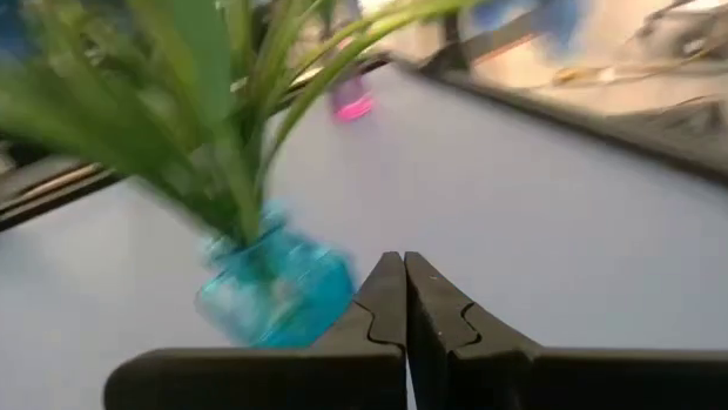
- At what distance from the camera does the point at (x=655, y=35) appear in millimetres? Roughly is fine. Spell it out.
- two thousand four hundred eleven millimetres
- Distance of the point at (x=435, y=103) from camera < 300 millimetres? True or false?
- false
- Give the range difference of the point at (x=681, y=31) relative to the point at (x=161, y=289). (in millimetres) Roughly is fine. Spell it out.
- one thousand nine hundred twenty-one millimetres
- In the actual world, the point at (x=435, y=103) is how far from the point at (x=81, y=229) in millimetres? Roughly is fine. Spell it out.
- five hundred forty millimetres
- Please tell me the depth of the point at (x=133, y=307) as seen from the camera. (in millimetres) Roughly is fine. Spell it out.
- three hundred seventy-one millimetres
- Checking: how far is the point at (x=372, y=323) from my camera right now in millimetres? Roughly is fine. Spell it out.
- sixty-five millimetres
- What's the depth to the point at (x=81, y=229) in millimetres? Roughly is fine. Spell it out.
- five hundred forty-one millimetres
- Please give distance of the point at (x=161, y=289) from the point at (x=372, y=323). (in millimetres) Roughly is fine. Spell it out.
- three hundred eighty-four millimetres
